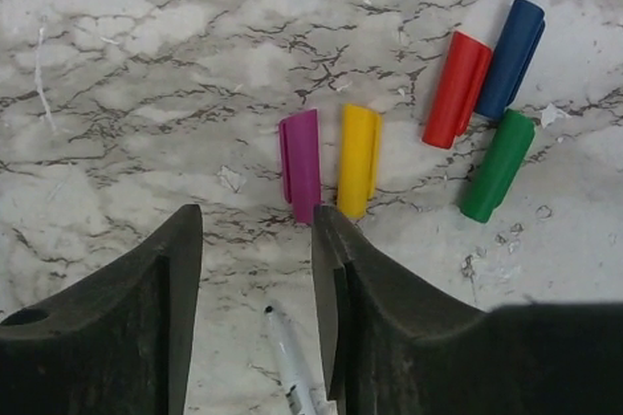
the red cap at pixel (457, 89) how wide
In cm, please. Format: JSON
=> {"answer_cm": 1.5}
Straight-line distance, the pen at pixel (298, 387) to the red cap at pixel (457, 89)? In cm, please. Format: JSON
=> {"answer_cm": 13.5}
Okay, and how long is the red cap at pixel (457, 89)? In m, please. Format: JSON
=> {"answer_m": 0.040}
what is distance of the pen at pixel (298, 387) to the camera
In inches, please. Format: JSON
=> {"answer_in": 8.4}
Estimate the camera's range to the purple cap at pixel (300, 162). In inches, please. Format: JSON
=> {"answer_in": 7.6}
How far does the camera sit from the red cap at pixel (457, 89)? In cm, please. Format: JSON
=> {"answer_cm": 18.3}
